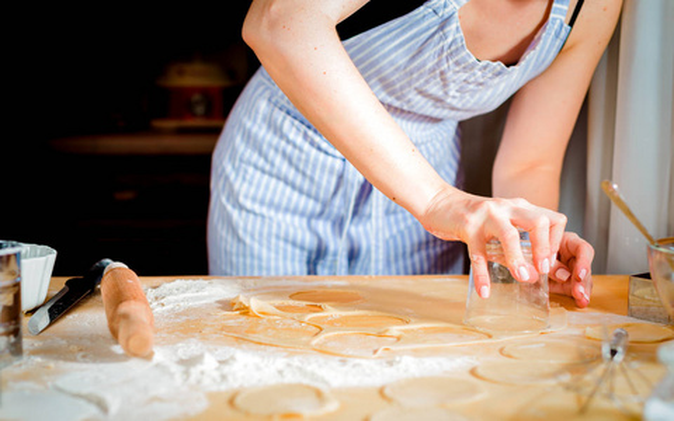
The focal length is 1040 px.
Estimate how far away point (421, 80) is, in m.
1.308
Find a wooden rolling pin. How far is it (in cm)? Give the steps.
Location: (128, 310)
Opposite edges: (113, 263), (142, 355)
Size in the image = √((142 − 113)² + (355 − 263)²) = 96 px
True size ≈ 9.0 cm
Depth = focal length × true size ÷ size in the image = 1040 × 9.0 ÷ 96 = 97.5 cm
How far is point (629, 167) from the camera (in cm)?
135.7
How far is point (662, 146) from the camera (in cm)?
133.4
